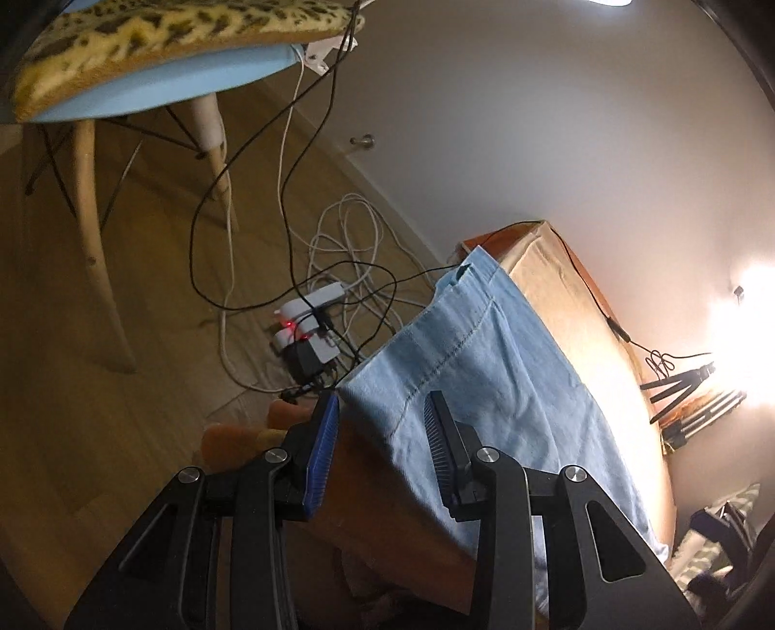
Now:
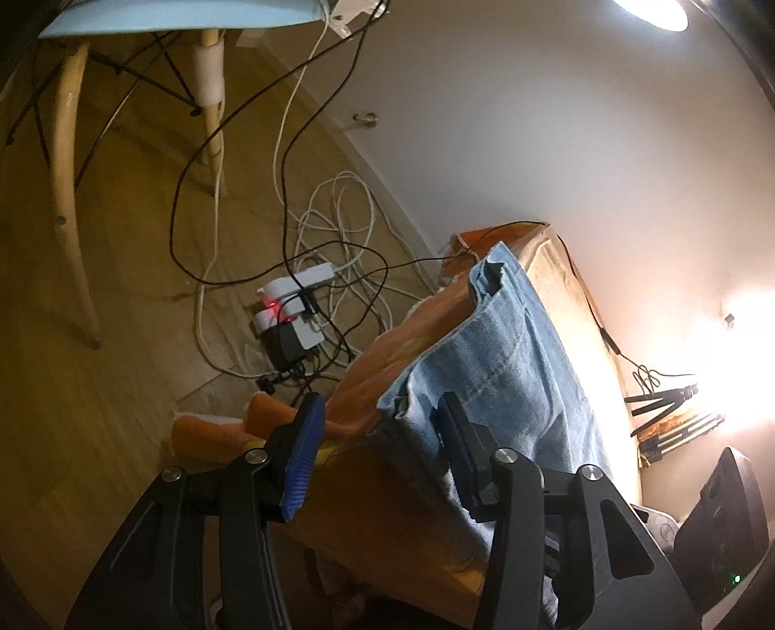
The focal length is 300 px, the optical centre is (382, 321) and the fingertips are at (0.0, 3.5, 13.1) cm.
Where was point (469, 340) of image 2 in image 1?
[423, 329]
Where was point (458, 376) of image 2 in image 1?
[417, 365]
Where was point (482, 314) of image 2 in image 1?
[433, 306]
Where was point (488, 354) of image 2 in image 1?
[442, 339]
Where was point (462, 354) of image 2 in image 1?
[418, 341]
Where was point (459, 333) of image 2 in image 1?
[414, 324]
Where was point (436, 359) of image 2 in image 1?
[397, 348]
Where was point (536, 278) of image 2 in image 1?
[524, 275]
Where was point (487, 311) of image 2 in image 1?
[437, 304]
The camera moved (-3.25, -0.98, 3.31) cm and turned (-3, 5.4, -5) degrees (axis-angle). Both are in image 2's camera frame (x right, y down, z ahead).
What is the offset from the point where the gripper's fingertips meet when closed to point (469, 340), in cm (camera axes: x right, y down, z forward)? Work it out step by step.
Match in image 1: (423, 329)
Lens distortion: small
Corrected for the turn = (423, 329) rotated by (3, -5.4, 5) degrees = (394, 316)
Disparity in x = 394 - 469 = -75 px
Pixels from centre = 394 - 382 = 12 px
Depth = (focal length * move right - pixels from centre * move ahead) / disparity = (300 * (-3.25) - 12 * 3.31) / (-75) = (-975 - 39.72) / (-75) = -1014.72 / (-75) = 13.5 cm
Right of the camera ~ 4.1 cm
Down from the camera ~ 0.9 cm
From the fingertips = (right, down, depth) - fingertips = (4.1, 0.9, 13.5) - (0.0, 3.5, 13.1) = (4.1, -2.6, 0.4) cm
Between the fingers? no
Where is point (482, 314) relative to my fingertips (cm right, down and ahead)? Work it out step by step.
Match in image 1: (433, 306)
Lens distortion: small
Corrected for the turn = (433, 306) rotated by (3, -5.4, 5) degrees = (406, 294)
Disparity in x = 406 - 482 = -76 px
Pixels from centre = 406 - 382 = 24 px
Depth = (focal length * move right - pixels from centre * move ahead) / disparity = (300 * (-3.25) - 24 * 3.31) / (-76) = (-975 - 79.44) / (-76) = -1054.44 / (-76) = 13.9 cm
Right of the camera ~ 4.8 cm
Down from the camera ~ -0.3 cm
From the fingertips = (right, down, depth) - fingertips = (4.8, -0.3, 13.9) - (0.0, 3.5, 13.1) = (4.8, -3.8, 0.8) cm
Between the fingers? no
